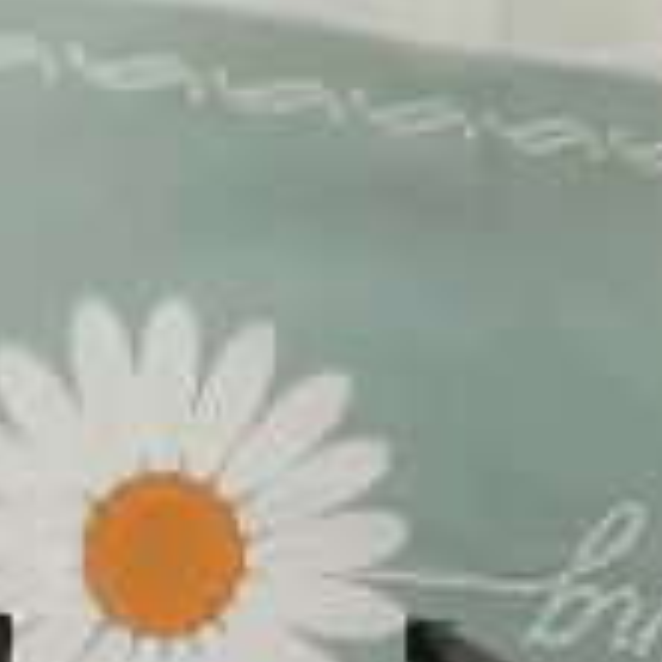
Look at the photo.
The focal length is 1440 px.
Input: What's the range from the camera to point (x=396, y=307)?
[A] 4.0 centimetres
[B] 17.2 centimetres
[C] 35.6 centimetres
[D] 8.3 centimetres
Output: C
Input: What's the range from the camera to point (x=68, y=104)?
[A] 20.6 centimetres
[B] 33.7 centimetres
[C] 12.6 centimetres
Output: B
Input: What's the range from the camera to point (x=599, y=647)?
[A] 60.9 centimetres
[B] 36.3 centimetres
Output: B
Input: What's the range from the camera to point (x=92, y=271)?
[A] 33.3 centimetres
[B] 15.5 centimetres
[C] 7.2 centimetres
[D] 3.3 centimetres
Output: A
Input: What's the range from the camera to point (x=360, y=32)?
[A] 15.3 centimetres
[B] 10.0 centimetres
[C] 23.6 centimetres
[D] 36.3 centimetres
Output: D
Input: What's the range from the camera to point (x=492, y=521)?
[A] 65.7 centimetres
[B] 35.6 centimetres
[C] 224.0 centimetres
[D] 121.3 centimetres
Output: B
